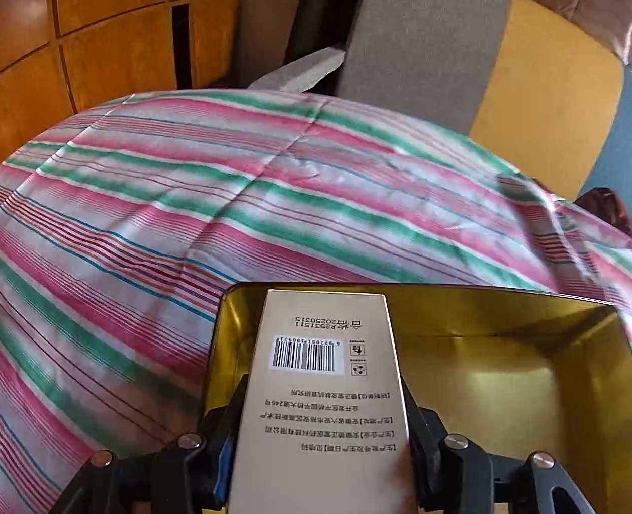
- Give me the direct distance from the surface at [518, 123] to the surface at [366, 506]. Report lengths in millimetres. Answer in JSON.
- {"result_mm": 853}
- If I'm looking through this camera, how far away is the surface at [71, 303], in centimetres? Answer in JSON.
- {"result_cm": 16.8}
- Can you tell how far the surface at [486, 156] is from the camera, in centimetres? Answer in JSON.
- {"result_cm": 31.6}
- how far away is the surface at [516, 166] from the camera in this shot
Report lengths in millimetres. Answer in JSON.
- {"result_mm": 676}
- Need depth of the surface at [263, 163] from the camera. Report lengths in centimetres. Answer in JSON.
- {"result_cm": 27.4}
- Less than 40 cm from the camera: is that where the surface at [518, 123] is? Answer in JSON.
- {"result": false}
